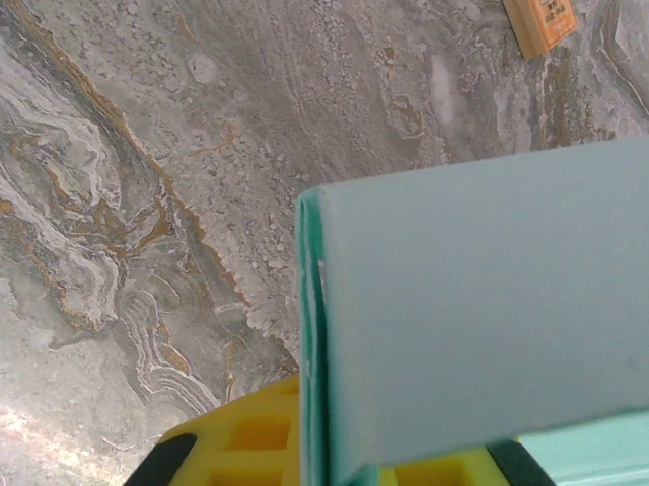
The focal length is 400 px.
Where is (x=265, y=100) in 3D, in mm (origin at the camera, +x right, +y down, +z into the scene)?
(-26, -59, 163)

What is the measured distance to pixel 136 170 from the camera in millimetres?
147

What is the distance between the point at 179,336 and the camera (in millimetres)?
160

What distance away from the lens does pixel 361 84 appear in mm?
180

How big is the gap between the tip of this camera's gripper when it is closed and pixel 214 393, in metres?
0.10

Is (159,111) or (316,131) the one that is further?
(316,131)

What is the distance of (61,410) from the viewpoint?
0.14 meters

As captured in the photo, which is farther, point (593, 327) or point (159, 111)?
point (159, 111)

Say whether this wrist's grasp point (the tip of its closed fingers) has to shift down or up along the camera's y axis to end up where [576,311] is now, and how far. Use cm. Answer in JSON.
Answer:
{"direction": "up", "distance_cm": 2.4}

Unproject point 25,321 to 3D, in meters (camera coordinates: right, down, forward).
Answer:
(-0.106, 0.027, 0.138)

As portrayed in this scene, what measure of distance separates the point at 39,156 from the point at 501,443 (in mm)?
157

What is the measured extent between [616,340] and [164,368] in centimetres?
15.2

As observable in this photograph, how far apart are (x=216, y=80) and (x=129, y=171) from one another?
0.05m

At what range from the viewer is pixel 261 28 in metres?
0.16

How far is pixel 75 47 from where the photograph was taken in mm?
135

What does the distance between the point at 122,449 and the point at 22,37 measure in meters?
0.15

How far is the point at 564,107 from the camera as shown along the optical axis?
0.768ft

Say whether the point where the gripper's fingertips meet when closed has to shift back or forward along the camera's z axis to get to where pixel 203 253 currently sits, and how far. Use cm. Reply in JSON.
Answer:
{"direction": "forward", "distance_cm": 6.7}

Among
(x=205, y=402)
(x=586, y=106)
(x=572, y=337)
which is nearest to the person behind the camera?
(x=572, y=337)

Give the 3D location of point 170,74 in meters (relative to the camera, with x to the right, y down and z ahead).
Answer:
(-0.059, -0.063, 0.148)

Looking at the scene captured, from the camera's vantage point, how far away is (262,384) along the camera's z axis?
0.580 feet

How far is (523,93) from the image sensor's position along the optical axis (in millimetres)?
220

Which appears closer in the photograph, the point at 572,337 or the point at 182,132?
the point at 572,337

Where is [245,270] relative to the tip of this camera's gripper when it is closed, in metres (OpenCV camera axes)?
(-0.037, -0.024, 0.075)

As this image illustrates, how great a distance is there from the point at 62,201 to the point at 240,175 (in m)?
0.06

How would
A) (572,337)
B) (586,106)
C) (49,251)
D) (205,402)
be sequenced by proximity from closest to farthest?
(572,337) → (49,251) → (205,402) → (586,106)
